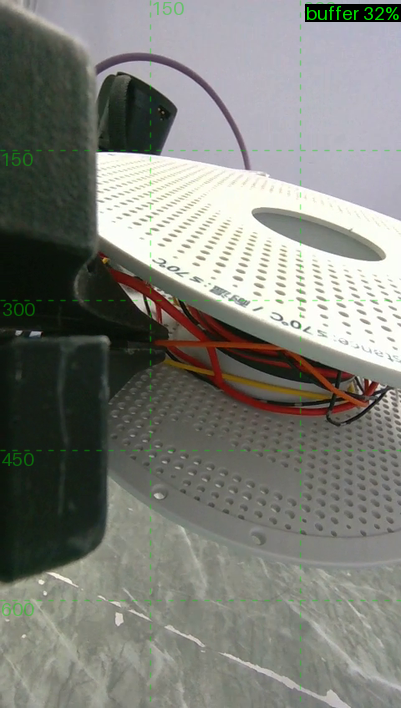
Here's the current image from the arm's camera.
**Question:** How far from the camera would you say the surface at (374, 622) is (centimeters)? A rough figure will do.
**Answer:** approx. 33 cm

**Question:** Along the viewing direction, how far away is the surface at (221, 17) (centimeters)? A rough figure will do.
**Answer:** approx. 59 cm

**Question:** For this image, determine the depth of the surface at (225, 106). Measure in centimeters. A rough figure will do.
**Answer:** approx. 62 cm

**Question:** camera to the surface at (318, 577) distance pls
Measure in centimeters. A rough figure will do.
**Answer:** approx. 36 cm

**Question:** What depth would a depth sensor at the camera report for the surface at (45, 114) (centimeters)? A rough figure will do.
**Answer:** approx. 3 cm

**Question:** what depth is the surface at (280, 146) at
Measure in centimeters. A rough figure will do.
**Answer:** approx. 63 cm

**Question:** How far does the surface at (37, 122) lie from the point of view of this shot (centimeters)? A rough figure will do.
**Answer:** approx. 3 cm

